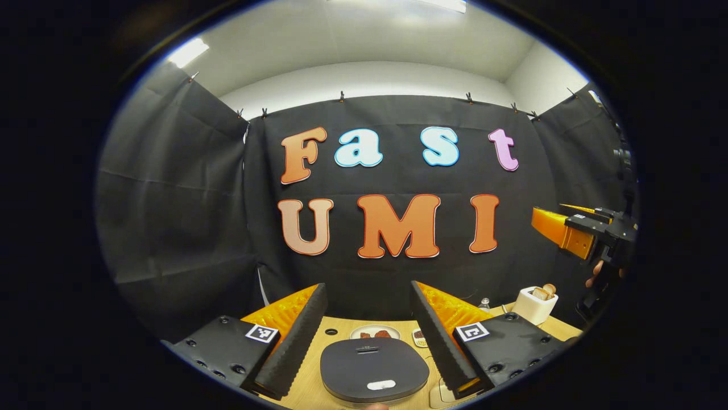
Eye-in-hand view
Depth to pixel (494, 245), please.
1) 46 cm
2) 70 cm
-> 2) 70 cm
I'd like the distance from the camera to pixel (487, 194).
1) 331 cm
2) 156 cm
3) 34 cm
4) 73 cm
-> 4) 73 cm
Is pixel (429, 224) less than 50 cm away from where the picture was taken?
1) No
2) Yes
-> 1) No
